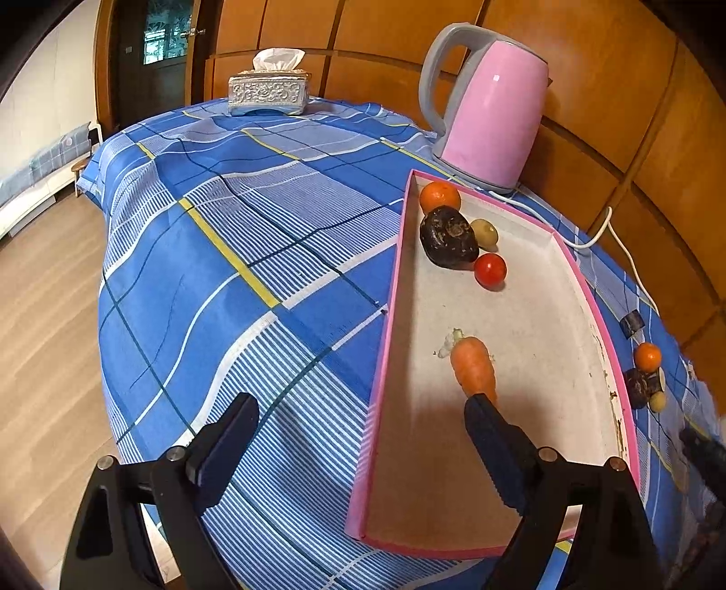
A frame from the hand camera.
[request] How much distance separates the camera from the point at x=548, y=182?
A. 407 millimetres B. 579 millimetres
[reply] A. 407 millimetres
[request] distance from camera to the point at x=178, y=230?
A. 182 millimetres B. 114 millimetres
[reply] A. 182 millimetres
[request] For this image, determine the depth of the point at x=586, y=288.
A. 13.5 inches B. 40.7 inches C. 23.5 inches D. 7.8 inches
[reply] D. 7.8 inches
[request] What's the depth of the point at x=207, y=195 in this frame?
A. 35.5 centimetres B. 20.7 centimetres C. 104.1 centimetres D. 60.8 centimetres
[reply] B. 20.7 centimetres
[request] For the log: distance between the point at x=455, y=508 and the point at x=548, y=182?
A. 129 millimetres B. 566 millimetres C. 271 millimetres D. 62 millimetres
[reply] B. 566 millimetres
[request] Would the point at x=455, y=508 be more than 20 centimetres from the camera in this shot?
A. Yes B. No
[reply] B. No
